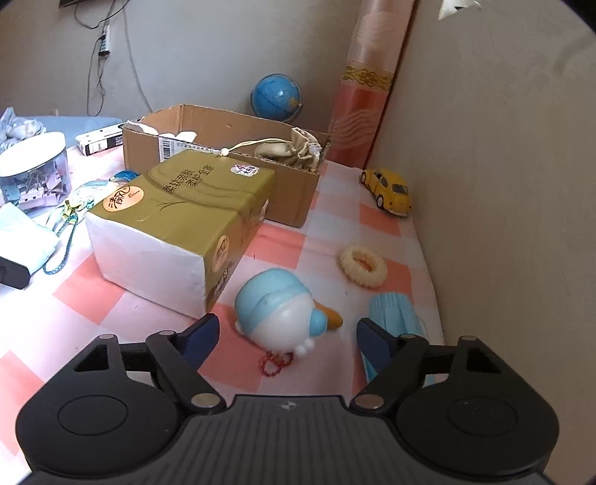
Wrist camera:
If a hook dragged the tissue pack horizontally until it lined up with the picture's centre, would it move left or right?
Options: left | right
right
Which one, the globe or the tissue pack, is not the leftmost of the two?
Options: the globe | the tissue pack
the globe
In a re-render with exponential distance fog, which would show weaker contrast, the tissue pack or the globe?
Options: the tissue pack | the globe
the globe
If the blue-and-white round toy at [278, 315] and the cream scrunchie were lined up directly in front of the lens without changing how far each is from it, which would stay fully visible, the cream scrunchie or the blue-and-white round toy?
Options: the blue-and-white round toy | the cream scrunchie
the blue-and-white round toy
